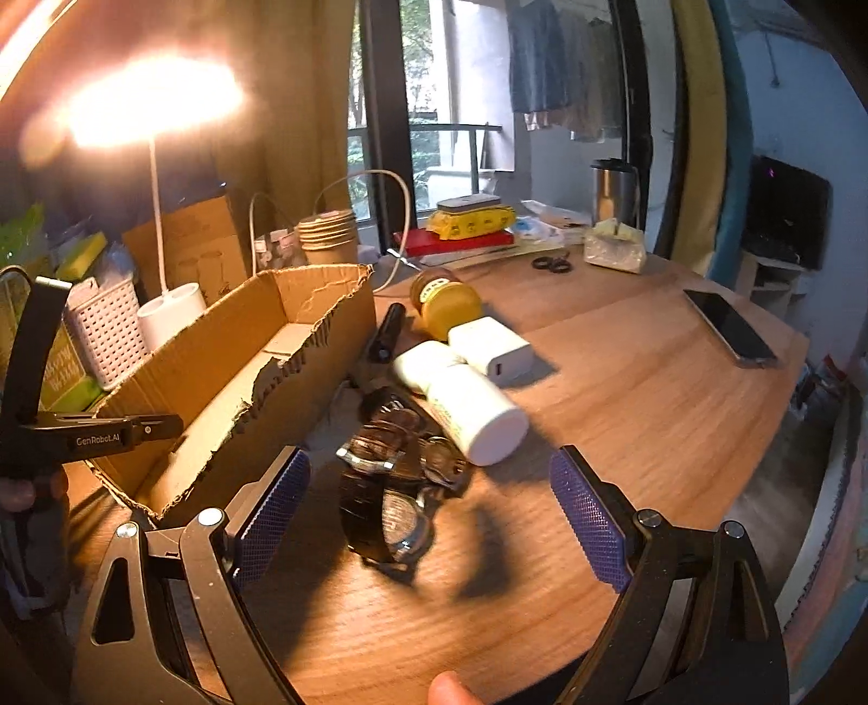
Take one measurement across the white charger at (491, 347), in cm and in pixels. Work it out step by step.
Real size: about 6.8 cm
Edge pixels: (460, 324), (525, 373)
Size in pixels = sqrt((525 - 460)^2 + (373 - 324)^2) = 81 px
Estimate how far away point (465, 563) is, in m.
0.142
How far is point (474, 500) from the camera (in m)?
0.174
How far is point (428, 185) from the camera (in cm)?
243.6
